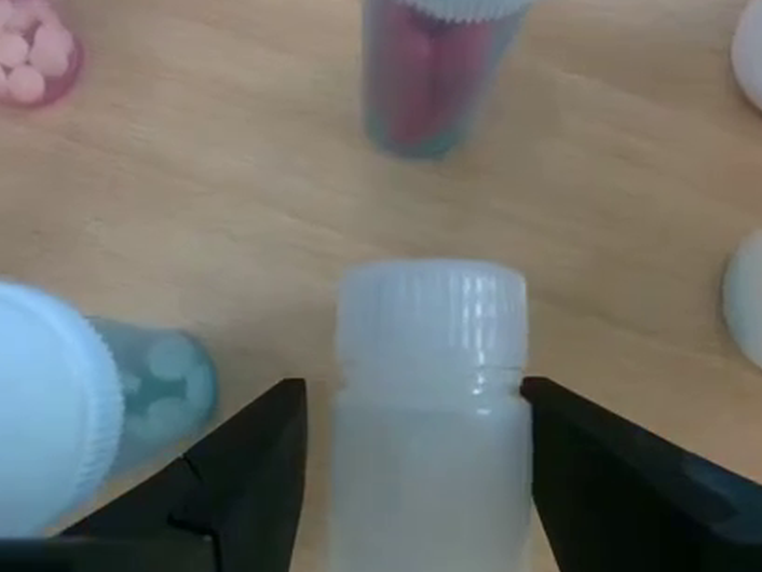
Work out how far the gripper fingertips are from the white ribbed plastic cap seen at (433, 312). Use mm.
30 mm
